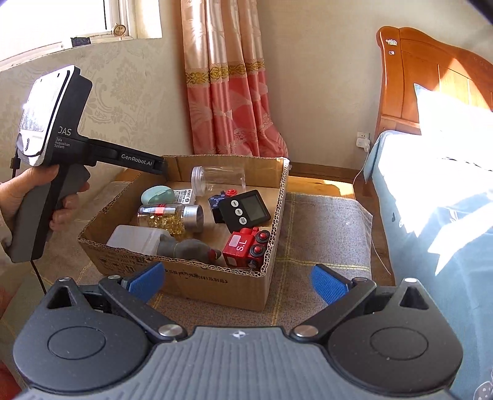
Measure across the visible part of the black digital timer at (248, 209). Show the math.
Actual span ≈ 6.8 cm
Edge pixels: (221, 217), (265, 205)
Span in the image = √((265 - 221)² + (217 - 205)²) = 46 px
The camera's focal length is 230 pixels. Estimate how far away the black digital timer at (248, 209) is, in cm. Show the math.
Depth = focal length · actual span / span in the image = 230 · 6.8 / 46 = 34.0 cm
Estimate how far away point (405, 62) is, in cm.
77.3
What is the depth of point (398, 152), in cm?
82.3
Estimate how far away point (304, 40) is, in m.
0.983
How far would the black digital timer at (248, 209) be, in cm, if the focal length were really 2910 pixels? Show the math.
Depth = focal length · actual span / span in the image = 2910 · 6.8 / 46 = 430.2 cm
